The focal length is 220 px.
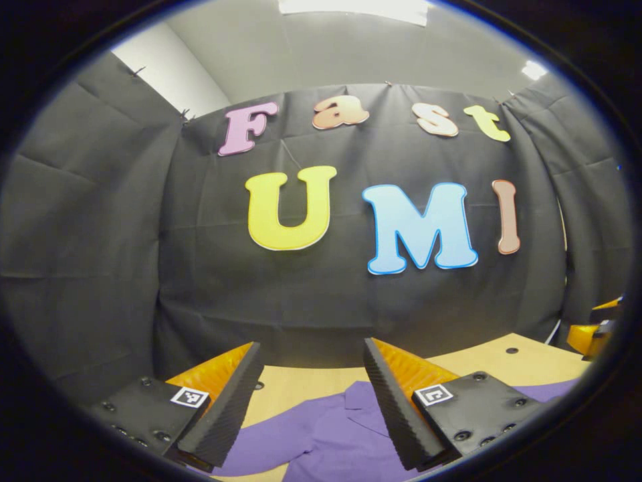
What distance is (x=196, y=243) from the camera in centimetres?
81.9

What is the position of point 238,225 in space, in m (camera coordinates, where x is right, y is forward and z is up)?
(-0.329, 0.805, 0.072)

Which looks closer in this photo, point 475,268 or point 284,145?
point 475,268

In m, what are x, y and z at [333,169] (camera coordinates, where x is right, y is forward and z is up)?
(0.051, 0.806, 0.321)

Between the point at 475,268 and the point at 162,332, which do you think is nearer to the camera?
the point at 475,268

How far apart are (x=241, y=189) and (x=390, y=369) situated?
0.915m

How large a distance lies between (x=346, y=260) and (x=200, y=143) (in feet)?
3.637

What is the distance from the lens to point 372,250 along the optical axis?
2.266 feet

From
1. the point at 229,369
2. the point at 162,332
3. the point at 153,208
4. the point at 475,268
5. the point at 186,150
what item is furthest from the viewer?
the point at 186,150

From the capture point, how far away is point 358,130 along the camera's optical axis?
2.782ft

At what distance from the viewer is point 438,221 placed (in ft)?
2.181

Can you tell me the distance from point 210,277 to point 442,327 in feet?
2.974

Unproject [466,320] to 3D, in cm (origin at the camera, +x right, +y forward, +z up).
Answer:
(54.8, 61.0, -33.3)

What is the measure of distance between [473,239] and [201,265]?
3.513 feet

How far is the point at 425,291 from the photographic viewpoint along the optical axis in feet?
2.053

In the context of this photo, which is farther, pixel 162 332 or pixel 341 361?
pixel 162 332

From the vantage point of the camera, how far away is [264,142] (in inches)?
36.17

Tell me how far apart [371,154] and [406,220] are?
13.71 inches

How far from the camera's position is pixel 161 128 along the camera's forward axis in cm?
86.0

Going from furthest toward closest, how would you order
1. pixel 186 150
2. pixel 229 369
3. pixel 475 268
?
1. pixel 186 150
2. pixel 475 268
3. pixel 229 369

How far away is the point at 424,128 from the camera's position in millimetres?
781

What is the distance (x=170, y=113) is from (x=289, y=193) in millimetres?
1171

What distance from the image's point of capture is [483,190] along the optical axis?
0.670m
